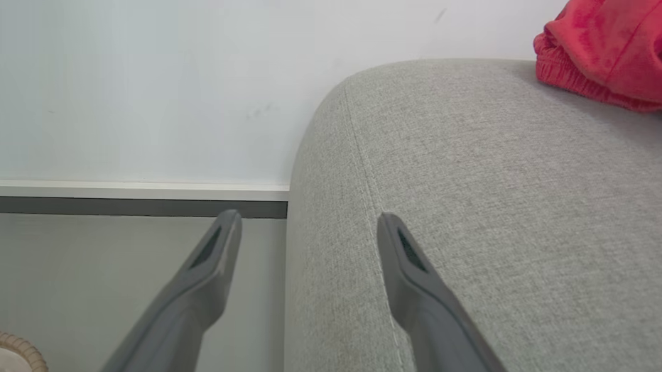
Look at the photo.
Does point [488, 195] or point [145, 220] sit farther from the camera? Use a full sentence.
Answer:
Of the pair point [488, 195] and point [145, 220], the one farther out is point [145, 220].
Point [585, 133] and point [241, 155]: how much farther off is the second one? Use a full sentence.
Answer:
The depth offset of point [241, 155] relative to point [585, 133] is 13.1 in.
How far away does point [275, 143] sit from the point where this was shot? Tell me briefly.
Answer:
The camera sees point [275, 143] at a depth of 20.3 in.
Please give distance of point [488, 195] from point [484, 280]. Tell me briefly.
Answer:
Point [488, 195] and point [484, 280] are 1.8 in apart.
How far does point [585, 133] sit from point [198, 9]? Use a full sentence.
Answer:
A string stretched from point [198, 9] to point [585, 133] would measure 15.7 in.
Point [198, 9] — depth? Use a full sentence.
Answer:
From the viewpoint of this photo, point [198, 9] is 15.6 in away.
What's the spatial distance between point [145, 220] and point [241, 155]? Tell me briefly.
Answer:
Point [145, 220] and point [241, 155] sit about 8.3 in from each other.
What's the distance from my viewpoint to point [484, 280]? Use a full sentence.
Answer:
Relative to the camera, point [484, 280] sits at a depth of 5.1 in.
